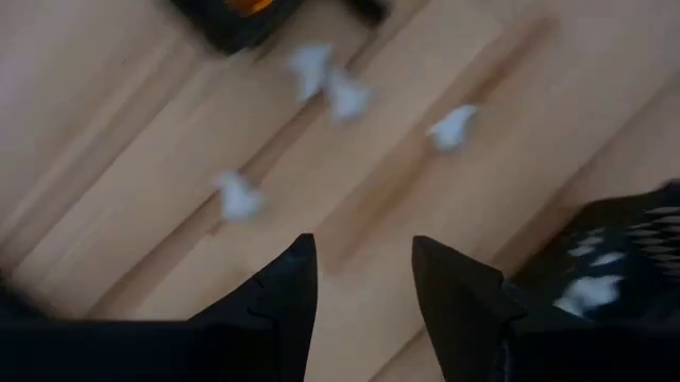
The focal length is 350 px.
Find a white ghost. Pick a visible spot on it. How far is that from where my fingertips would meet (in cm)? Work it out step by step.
Where the fingertips would meet: at (374, 254), depth ~ 11.0 cm
White ghost: at (447, 132), depth ~ 19.4 cm
Forward = object depth - fingertip depth = 19.4 - 11.0 = 8.4 cm
Right of the fingertips ~ 5.0 cm
Down from the fingertips ~ -5.4 cm
Total distance = sqrt(forward**2 + right**2 + down**2) = sqrt(8.4**2 + 5.0**2 + (-5.4)**2) = 11.2 cm
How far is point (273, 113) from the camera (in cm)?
20.1
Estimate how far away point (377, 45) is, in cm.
19.8
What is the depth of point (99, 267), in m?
0.208
